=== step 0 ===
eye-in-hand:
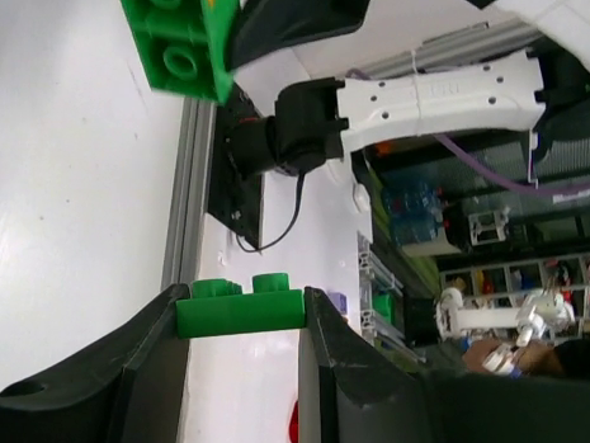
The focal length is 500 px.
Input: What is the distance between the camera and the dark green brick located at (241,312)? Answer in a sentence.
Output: The distance between the lens and the dark green brick located at (241,312) is 4.8 inches.
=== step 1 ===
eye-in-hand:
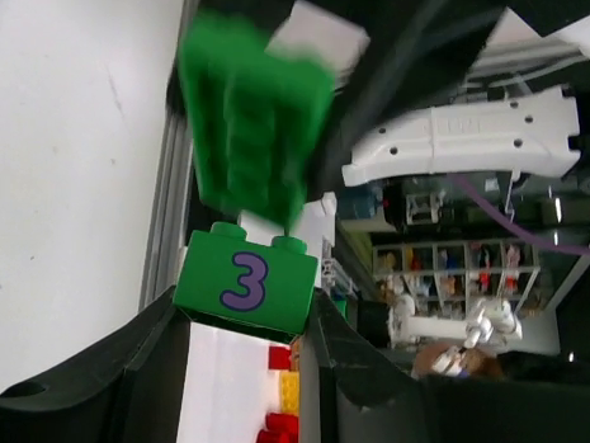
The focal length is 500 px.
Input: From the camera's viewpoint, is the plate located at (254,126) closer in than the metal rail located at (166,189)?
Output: yes
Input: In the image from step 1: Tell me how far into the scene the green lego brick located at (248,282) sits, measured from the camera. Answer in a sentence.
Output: From the lens, the green lego brick located at (248,282) is about 4.8 inches away.
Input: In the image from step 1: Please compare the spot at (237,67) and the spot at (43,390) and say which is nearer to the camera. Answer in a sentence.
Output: Of the spot at (237,67) and the spot at (43,390), nearest the camera position is the spot at (43,390).
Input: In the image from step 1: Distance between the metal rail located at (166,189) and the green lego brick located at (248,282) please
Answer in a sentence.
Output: The distance from the metal rail located at (166,189) to the green lego brick located at (248,282) is 13.9 inches.
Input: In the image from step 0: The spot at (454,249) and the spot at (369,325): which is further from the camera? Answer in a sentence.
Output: In terms of distance to the camera, between the spot at (454,249) and the spot at (369,325) the larger belongs to the spot at (454,249).
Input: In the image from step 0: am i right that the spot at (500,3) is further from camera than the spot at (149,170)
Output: no
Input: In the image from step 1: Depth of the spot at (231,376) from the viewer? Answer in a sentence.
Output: Looking through the camera, the spot at (231,376) is about 21.7 inches away.
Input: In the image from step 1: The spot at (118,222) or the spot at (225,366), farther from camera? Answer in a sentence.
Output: Comparing how far the spot at (118,222) and the spot at (225,366) are from the camera, the farther is the spot at (225,366).
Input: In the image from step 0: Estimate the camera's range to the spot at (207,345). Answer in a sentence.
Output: The distance between the lens and the spot at (207,345) is 19.5 inches.
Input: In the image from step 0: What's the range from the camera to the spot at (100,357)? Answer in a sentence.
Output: Seen from the camera, the spot at (100,357) lies at a depth of 3.4 inches.
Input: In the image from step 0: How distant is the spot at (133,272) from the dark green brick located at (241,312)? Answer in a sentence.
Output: Taking depth into account, the dark green brick located at (241,312) and the spot at (133,272) are 13.2 inches apart.
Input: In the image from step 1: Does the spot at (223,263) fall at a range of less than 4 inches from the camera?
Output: no
